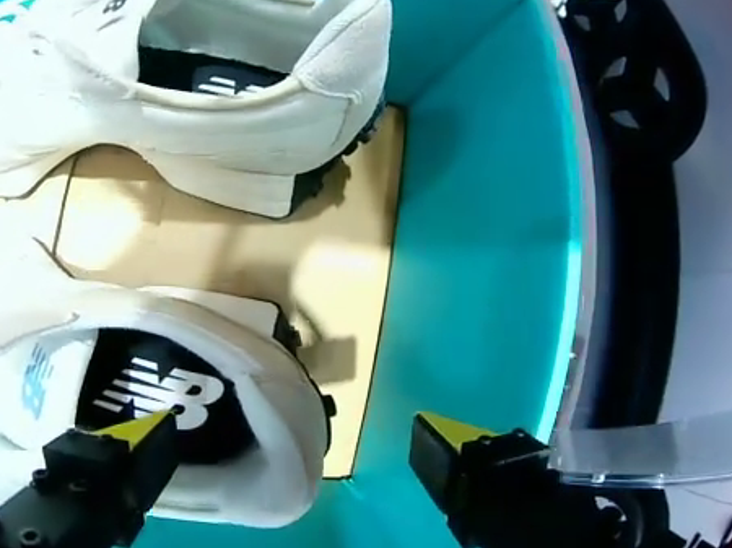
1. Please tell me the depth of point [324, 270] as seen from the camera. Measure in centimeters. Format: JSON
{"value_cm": 20.7}
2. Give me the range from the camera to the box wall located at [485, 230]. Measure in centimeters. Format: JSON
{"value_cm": 14.6}
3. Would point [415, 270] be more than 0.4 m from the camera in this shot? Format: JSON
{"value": false}
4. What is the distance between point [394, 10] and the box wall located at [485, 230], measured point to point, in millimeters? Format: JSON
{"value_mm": 124}
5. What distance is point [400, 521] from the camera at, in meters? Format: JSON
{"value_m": 0.144}
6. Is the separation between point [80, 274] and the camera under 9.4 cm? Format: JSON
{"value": false}
